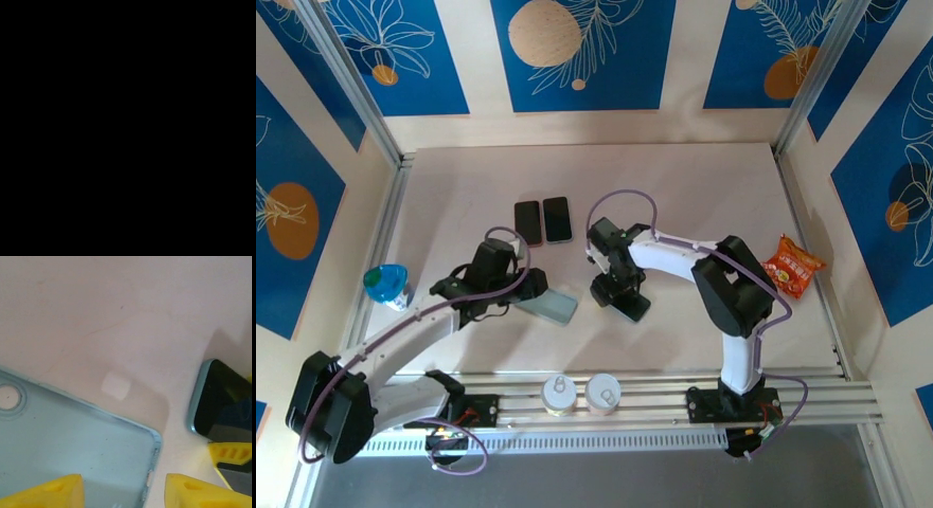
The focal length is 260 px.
Input: Camera-to-spot at pixel 128,313 range?
Output: 198 millimetres
Input: How far back from the lens is the phone case at 43,444?
Output: 158 millimetres
Input: Find how much deeper the spot at pixel 196,331 is than the spot at pixel 128,488 in this image.
Output: 47 millimetres
